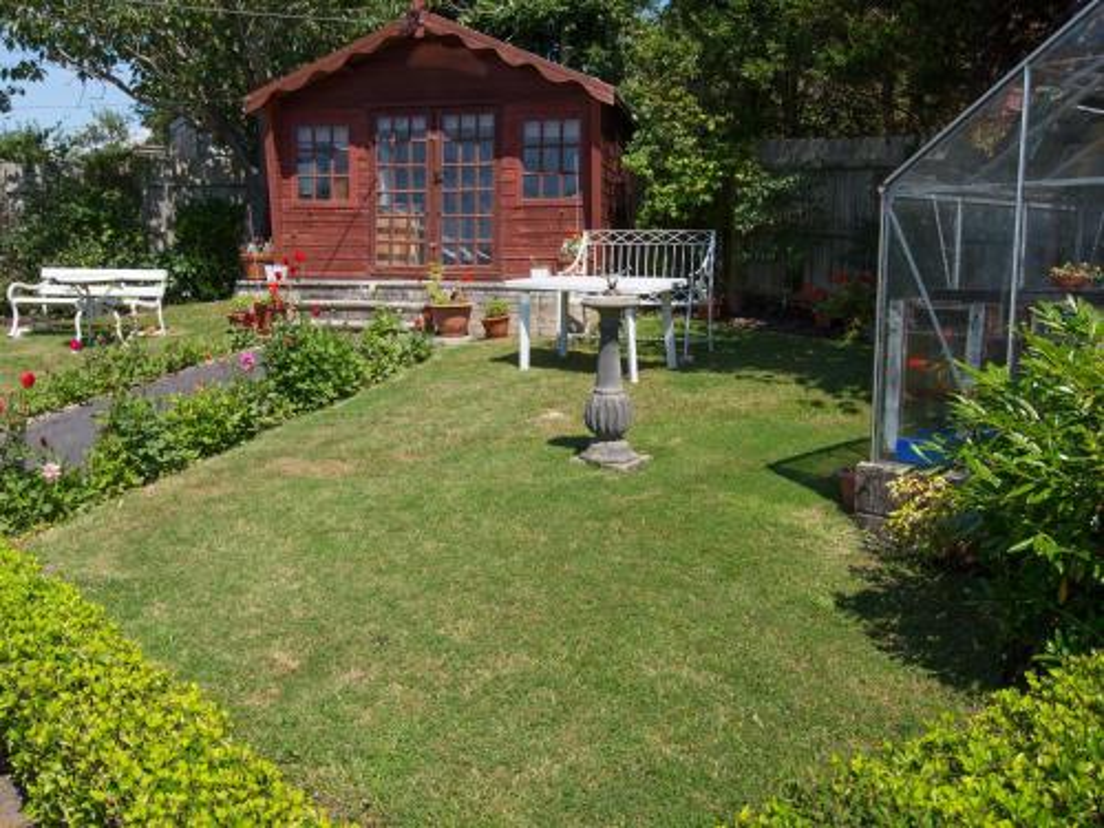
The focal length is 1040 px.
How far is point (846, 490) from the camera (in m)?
6.316
